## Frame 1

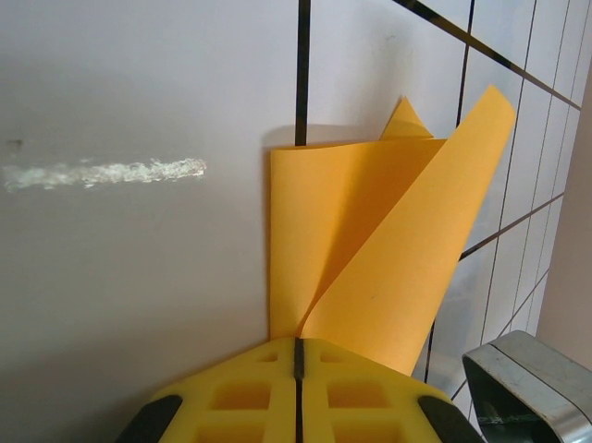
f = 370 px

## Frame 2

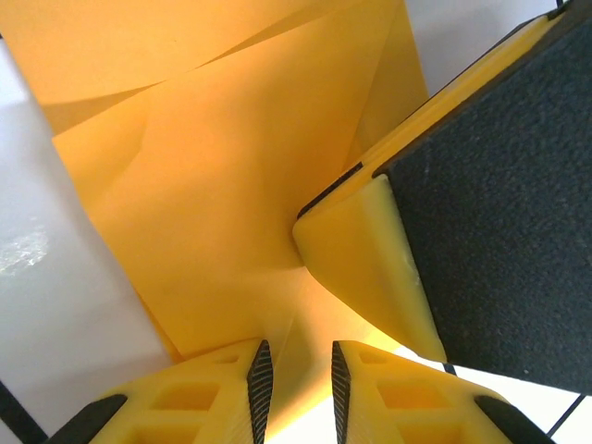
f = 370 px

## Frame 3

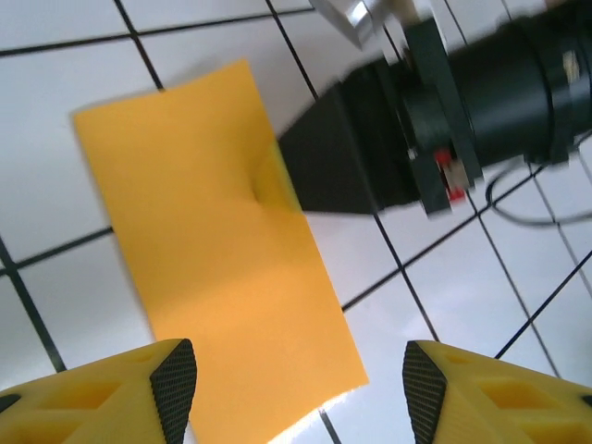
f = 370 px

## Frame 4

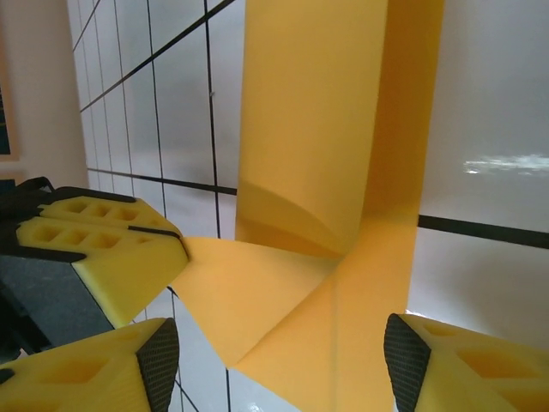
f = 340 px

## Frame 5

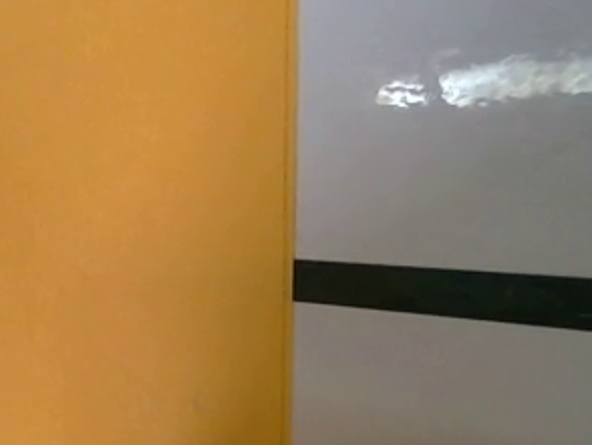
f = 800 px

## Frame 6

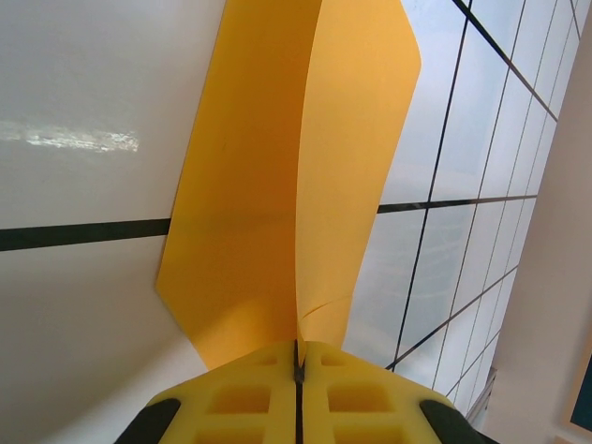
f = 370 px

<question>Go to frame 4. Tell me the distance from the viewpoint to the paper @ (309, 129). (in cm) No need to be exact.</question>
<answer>Its depth is about 14 cm.</answer>
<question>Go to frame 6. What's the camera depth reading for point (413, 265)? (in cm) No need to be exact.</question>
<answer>That's 21 cm.</answer>
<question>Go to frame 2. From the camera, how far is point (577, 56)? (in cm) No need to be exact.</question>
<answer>Estimated at 4 cm.</answer>
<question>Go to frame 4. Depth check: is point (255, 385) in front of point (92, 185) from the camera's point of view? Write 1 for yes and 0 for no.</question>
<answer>1</answer>
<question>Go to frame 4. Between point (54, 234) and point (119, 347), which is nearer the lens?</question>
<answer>Point (119, 347), I think.</answer>
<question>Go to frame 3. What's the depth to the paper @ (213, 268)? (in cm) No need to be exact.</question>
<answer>That's 20 cm.</answer>
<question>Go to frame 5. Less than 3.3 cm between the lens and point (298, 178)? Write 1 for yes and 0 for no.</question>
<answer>0</answer>
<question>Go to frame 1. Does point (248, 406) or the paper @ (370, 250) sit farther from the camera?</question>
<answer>Looks like the paper @ (370, 250).</answer>
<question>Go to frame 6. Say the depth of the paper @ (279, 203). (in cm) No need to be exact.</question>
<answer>Close to 9 cm.</answer>
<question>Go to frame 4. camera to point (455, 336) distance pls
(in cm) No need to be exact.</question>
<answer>Close to 7 cm.</answer>
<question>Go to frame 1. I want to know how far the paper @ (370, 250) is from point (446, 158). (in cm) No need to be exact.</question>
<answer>Around 4 cm.</answer>
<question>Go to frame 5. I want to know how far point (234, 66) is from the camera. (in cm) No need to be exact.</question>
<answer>That's 7 cm.</answer>
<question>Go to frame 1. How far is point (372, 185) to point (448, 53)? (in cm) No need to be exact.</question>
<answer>Estimated: 7 cm.</answer>
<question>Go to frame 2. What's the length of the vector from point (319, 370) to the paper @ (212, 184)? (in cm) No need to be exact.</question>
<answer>Close to 6 cm.</answer>
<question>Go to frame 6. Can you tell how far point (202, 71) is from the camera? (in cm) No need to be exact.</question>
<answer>Estimated at 9 cm.</answer>
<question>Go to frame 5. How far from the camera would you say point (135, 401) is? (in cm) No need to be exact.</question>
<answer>Roughly 8 cm.</answer>
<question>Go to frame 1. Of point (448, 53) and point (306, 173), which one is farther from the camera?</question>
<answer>The more distant is point (448, 53).</answer>
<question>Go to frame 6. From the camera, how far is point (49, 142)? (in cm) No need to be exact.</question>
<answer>About 7 cm from the camera.</answer>
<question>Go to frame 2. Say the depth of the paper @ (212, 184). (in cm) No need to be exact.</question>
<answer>8 cm from the camera.</answer>
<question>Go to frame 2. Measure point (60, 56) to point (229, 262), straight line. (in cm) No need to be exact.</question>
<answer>~5 cm</answer>
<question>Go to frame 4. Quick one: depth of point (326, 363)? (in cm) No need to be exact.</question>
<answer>Point (326, 363) sits about 15 cm away.</answer>
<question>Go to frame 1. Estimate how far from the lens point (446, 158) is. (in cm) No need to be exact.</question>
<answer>That's 10 cm.</answer>
